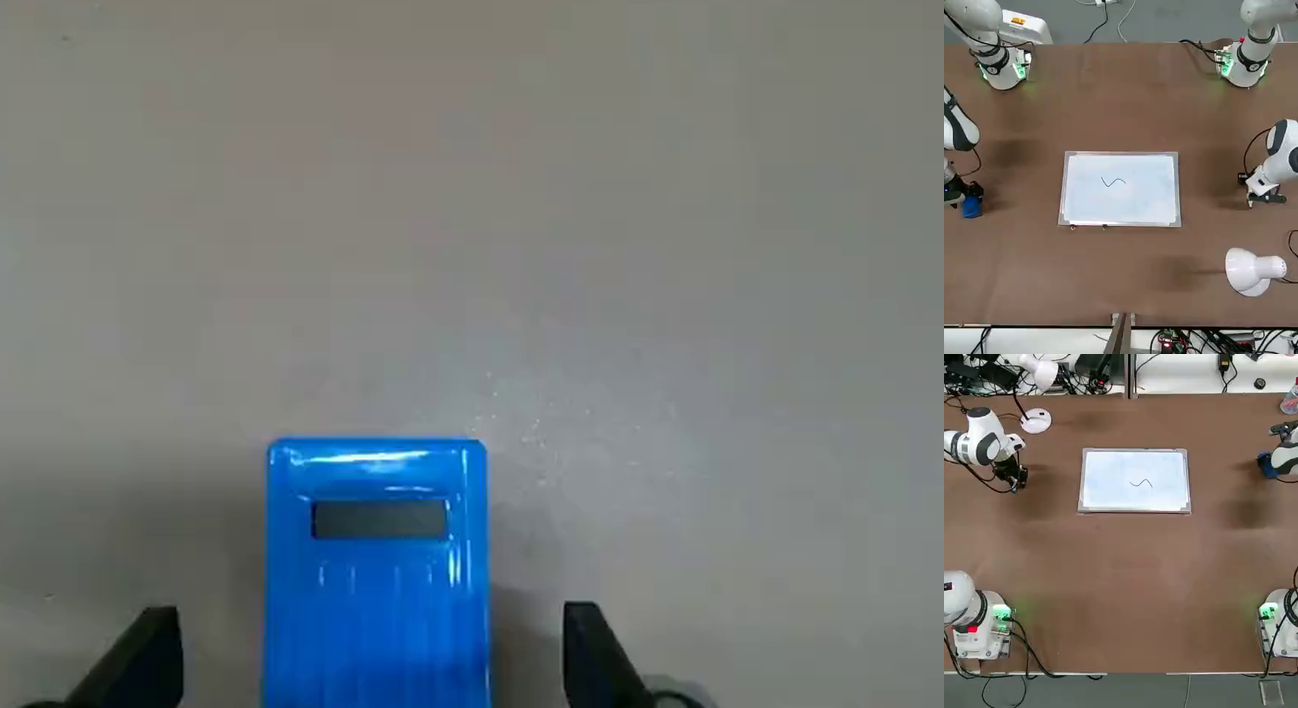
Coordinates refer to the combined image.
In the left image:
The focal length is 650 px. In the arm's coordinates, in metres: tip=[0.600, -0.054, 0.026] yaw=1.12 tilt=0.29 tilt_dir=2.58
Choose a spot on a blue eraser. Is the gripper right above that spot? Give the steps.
Blue eraser: pixel (379, 598)
Where the gripper would land: (377, 610)
Offset right in the image ≈ 0.001 m
Offset up in the image ≈ 0.005 m
Image right, in the arm's axes = (cos(yaw), sin(yaw)) = (cos(1.12), sin(1.12)) = (0.436, 0.900)
Image up, in the arm's axes = (-sin(yaw), cos(yaw)) = (-0.900, 0.436)
Move = offset right * image right + offset up * image up = 0.001 * (0.436, 0.900) + 0.005 * (-0.900, 0.436) = (-0.004, 0.003) m
Target = tip + move = (0.600, -0.054) + (-0.004, 0.003) = (0.596, -0.051) m
Length of the move = sqrt((-0.004)^2 + 0.003^2) = 0.005 m
Lined up (within 0.02 m)? 0.005 < 0.02, so yes
